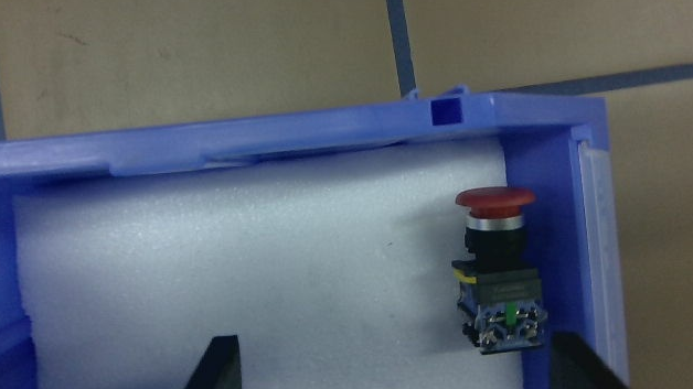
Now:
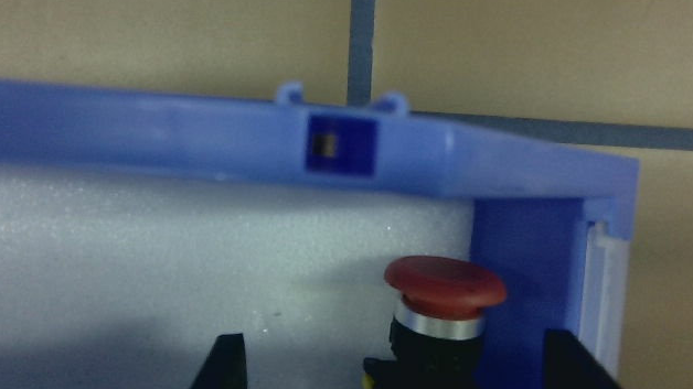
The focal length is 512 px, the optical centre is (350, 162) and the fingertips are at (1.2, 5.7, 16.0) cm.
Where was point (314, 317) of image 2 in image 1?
[413, 242]
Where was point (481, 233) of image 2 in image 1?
[511, 166]
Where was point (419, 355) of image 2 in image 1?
[488, 245]
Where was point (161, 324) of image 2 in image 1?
[319, 263]
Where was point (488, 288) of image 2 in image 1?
[523, 193]
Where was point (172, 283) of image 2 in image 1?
[320, 235]
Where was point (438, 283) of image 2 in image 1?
[492, 196]
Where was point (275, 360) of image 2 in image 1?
[393, 274]
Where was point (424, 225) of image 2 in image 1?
[473, 169]
